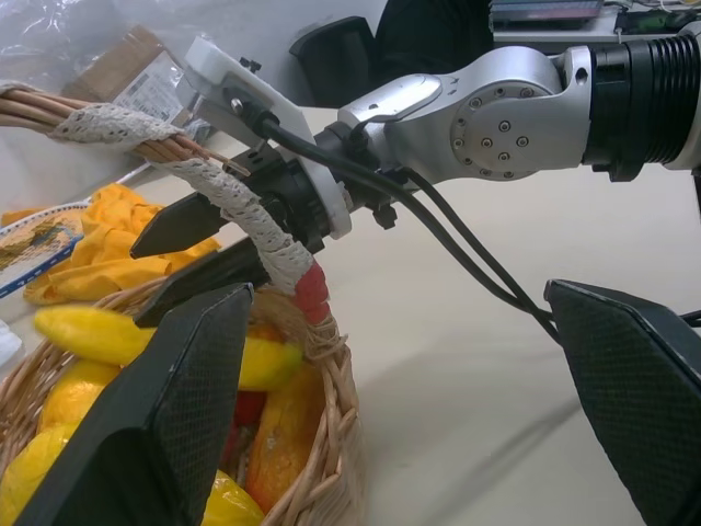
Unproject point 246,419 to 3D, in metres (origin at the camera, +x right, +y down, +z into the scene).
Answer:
(-0.064, 0.096, 0.266)

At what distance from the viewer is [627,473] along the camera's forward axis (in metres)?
0.073

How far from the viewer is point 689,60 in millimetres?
187

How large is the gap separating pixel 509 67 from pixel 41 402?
32.7cm

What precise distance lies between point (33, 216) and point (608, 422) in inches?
27.46

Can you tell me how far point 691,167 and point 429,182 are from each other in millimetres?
129

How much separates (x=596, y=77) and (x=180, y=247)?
0.788 feet

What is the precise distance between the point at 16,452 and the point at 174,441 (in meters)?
0.277

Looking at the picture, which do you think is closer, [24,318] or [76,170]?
[24,318]

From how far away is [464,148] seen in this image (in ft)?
0.731

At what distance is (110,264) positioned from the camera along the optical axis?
1.460 ft

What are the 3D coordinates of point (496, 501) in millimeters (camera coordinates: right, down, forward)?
(86, 139, 249)

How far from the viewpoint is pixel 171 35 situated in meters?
0.717

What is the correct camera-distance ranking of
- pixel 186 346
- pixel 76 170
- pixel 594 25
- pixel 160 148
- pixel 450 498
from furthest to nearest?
pixel 594 25 → pixel 76 170 → pixel 450 498 → pixel 160 148 → pixel 186 346

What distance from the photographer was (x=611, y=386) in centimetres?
7.7

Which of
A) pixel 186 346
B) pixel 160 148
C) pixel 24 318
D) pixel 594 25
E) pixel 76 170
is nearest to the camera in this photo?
pixel 186 346

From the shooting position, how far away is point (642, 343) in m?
0.069

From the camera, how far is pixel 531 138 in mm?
212

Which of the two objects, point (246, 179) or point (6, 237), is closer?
point (246, 179)

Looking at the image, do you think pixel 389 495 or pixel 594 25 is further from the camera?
pixel 594 25

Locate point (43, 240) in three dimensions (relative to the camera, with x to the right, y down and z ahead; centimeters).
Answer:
(-37.7, -2.8, 52.2)

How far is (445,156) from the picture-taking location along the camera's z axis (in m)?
0.230

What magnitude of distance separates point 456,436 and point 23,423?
0.272 metres
